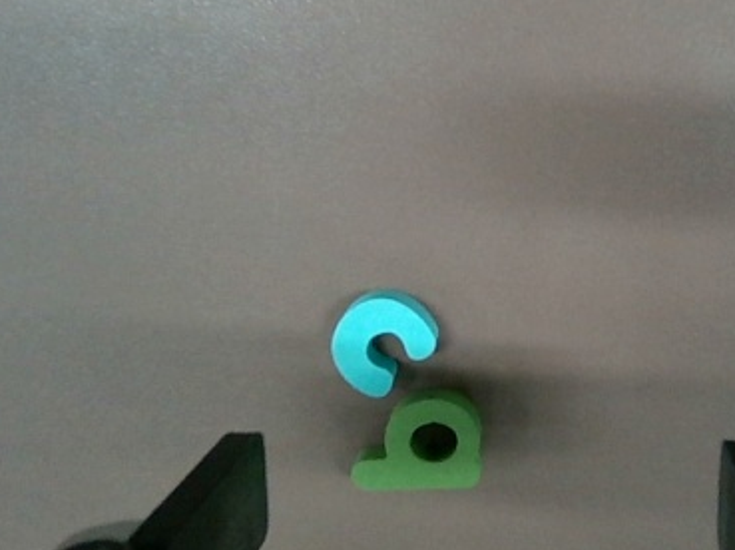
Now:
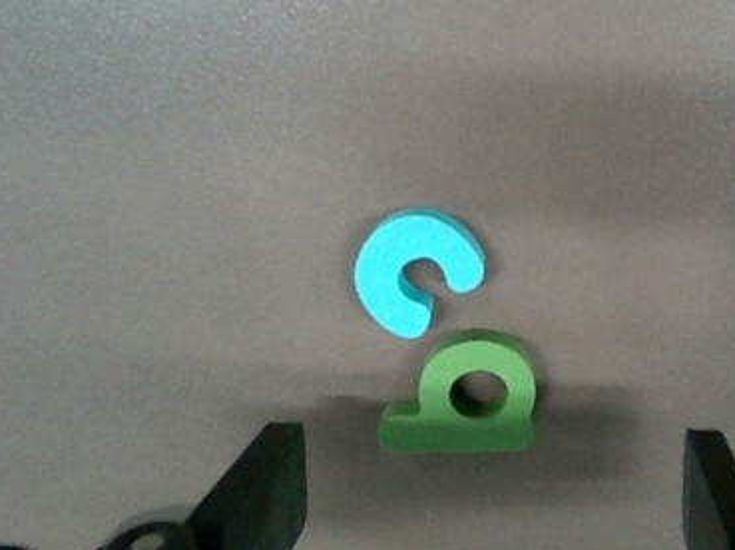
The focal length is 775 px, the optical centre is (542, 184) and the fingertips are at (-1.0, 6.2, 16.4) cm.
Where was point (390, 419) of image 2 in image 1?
[361, 462]
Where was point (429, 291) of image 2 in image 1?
[393, 357]
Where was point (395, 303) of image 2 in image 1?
[364, 369]
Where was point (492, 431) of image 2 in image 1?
[446, 472]
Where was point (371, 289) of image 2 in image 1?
[344, 357]
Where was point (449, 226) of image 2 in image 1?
[409, 307]
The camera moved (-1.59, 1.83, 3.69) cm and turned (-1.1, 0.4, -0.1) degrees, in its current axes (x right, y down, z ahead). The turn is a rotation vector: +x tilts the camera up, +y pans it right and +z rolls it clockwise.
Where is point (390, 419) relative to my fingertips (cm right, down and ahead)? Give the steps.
Match in image 1: (361, 462)
Lens distortion: small
Without the rotation = (361, 462) rotated by (1.1, -0.4, 0.1) degrees = (356, 445)
Parallax in x = 356 - 390 = -34 px
Pixels from centre = 356 - 542 = -186 px
Depth = (focal length × move right - pixels from centre × move ahead) / parallax = (775 × (-1.59) - (-186) × 3.69) / (-34) = (-1232.25 - (-686.34)) / (-34) = -545.91 / (-34) = 16.1 cm
Right of the camera = (x - centre x) × depth / focal length = (390 - 542) × 16.1 / 775 = -3.2 cm
Down from the camera = (y - centre y) × depth / focal length = (419 - 184) × 16.1 / 775 = 4.9 cm
From the fingertips = (right, down, depth) - fingertips = (-3.2, 4.9, 16.1) - (-1.0, 6.2, 16.4) = (-2.2, -1.3, -0.3) cm
Between the fingers? maybe
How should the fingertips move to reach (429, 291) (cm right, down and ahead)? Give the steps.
Match in image 1: (393, 357)
Lens distortion: small
Without the rotation = (393, 357) rotated by (1.1, -0.4, 0.1) degrees = (388, 341)
Parallax in y = 341 - 291 = 50 px
Pixels from centre = 341 - 184 = 157 px
Depth = (focal length × move down - pixels from centre × move ahead) / parallax = (775 × 1.83 - 157 × 3.69) / 50 = (1418.25 - 579.33) / 50 = 838.92 / 50 = 16.8 cm
Right of the camera = (x - centre x) × depth / focal length = (429 - 542) × 16.8 / 775 = -2.4 cm
Down from the camera = (y - centre y) × depth / focal length = (291 - 184) × 16.8 / 775 = 2.3 cm
From the fingertips = (right, down, depth) - fingertips = (-2.4, 2.3, 16.8) - (-1.0, 6.2, 16.4) = (-1.4, -3.9, 0.4) cm
Between the fingers? no
